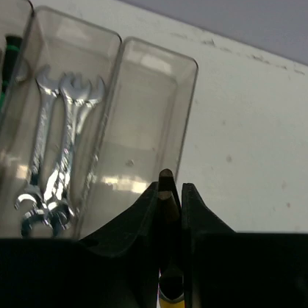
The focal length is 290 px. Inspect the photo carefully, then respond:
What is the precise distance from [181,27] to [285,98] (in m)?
0.169

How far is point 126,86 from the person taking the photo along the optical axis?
1.066 feet

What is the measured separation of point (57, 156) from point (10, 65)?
0.096m

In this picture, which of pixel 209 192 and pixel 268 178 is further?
pixel 268 178

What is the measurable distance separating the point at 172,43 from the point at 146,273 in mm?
313

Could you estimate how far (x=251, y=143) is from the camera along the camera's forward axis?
0.360m

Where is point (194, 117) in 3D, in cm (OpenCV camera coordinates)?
(4.9, -4.4, 34.4)

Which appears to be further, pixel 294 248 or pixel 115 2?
pixel 115 2

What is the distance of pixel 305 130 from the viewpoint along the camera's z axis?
1.260 ft

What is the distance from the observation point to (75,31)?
28.8cm

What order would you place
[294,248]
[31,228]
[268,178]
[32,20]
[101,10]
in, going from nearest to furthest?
[294,248] → [32,20] → [31,228] → [101,10] → [268,178]

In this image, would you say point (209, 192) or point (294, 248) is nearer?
point (294, 248)

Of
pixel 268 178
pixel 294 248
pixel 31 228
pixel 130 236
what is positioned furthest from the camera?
pixel 268 178

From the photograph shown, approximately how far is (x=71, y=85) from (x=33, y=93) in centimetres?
3.7

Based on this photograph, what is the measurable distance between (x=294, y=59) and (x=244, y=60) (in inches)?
3.25

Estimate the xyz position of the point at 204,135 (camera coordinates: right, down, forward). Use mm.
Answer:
(62, -23, 345)

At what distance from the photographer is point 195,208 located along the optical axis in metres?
0.103

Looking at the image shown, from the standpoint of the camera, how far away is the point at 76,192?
302 millimetres

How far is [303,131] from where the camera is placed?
0.383 m

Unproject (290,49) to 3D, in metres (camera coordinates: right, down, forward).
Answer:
(0.183, -0.141, 0.370)

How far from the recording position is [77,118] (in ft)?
1.010

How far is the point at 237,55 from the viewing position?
1.205ft

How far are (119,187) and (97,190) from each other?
0.023 m
